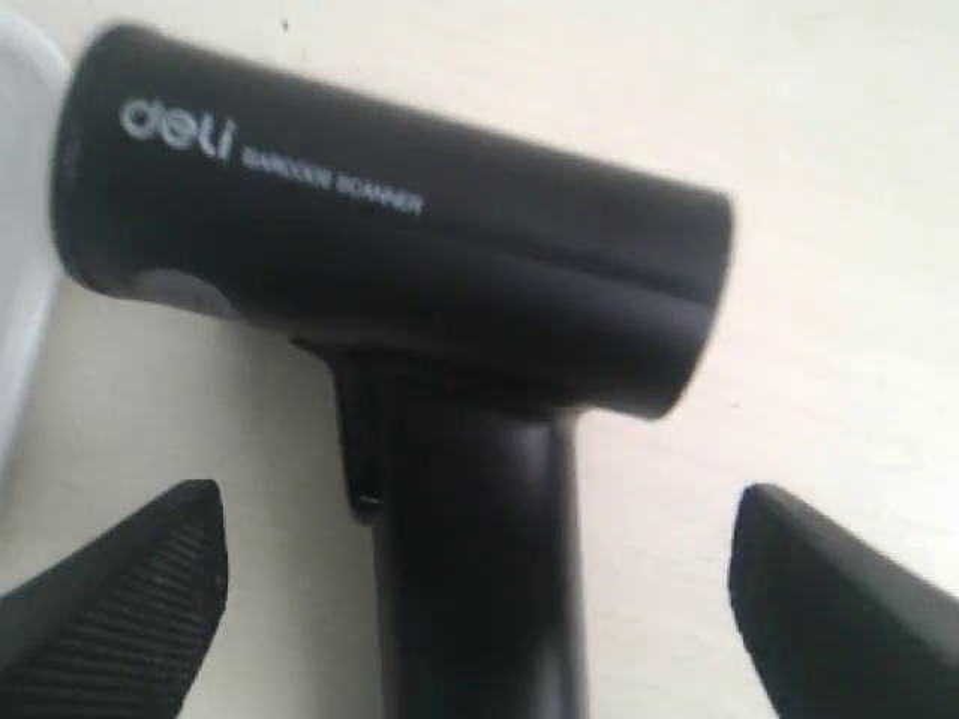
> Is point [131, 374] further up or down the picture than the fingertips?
up
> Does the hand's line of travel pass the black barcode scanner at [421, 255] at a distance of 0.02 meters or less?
no
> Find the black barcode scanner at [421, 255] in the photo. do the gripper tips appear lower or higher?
lower
